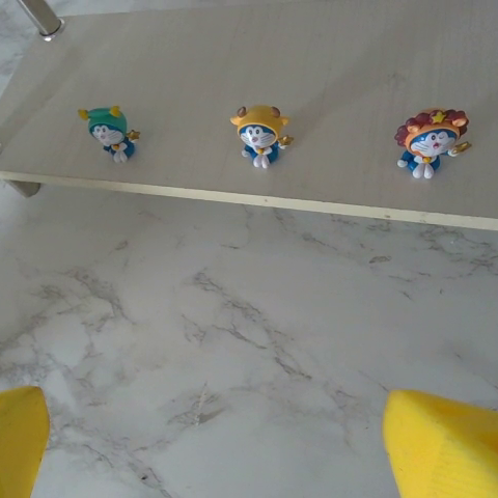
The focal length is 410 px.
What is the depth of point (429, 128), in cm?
23.3
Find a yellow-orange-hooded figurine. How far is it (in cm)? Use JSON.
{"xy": [259, 123], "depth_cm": 26.7}
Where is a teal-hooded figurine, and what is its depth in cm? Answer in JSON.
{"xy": [107, 123], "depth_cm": 30.4}
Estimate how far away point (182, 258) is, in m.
0.362
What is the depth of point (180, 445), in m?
0.300
